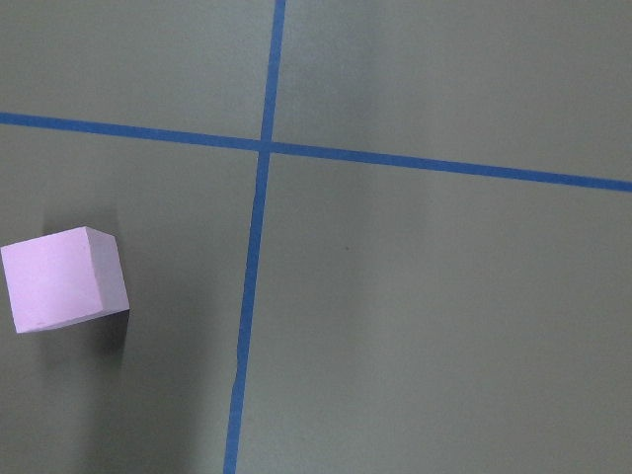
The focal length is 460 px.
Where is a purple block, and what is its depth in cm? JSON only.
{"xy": [64, 276], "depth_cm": 32.2}
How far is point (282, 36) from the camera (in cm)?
42.4
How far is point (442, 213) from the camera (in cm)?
41.4
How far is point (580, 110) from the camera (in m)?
0.439
